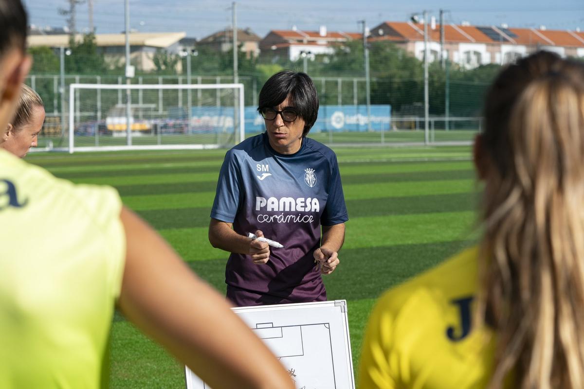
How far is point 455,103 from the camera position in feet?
159

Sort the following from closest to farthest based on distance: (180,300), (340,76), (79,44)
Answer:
(180,300) < (340,76) < (79,44)

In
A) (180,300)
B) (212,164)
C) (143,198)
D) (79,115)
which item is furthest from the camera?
(79,115)

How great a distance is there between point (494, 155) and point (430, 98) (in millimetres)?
47982

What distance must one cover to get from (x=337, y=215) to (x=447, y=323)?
2821mm

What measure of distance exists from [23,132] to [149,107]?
37502 mm

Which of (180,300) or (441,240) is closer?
(180,300)

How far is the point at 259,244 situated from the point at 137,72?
47.3m

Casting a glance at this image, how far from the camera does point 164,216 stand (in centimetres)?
1434

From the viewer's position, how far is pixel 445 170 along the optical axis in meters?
23.5

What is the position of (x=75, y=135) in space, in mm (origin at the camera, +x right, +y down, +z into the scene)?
(-10603, -2868, 38375)

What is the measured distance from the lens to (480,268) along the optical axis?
139 centimetres

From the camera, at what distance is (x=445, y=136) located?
151ft

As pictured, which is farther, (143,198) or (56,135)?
(56,135)

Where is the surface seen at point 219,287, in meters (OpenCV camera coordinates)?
(-0.78, 1.00, 8.46)

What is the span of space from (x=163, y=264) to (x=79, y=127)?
129 ft

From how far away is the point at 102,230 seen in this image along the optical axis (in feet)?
3.76

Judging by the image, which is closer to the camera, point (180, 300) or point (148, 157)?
point (180, 300)

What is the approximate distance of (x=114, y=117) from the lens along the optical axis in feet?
130

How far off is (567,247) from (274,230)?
9.17 feet

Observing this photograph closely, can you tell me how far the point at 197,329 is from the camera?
3.65ft

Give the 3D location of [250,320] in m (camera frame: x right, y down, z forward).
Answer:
(-0.19, 0.59, 3.64)

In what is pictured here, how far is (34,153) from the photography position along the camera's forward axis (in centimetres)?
3247
